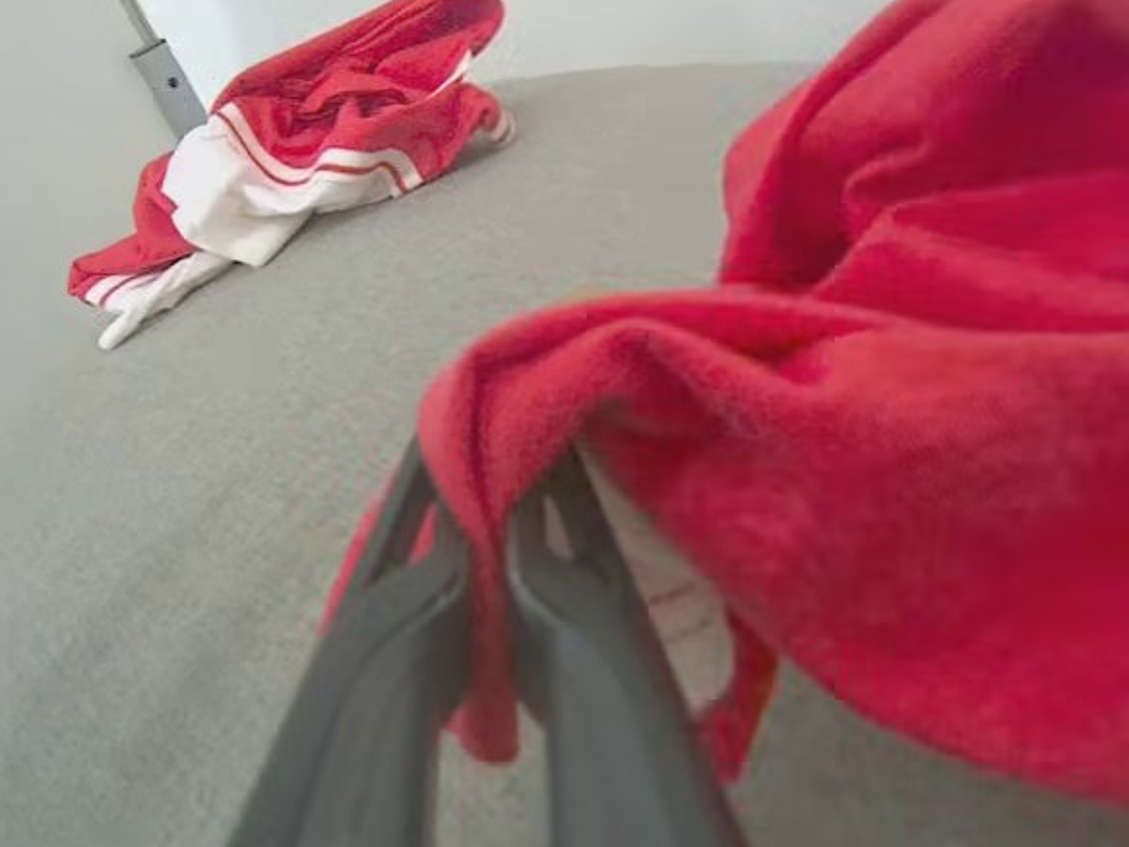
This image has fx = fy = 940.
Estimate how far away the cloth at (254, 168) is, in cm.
49.7
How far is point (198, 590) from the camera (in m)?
0.289
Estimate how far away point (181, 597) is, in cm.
29.0
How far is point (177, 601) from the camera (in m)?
0.290
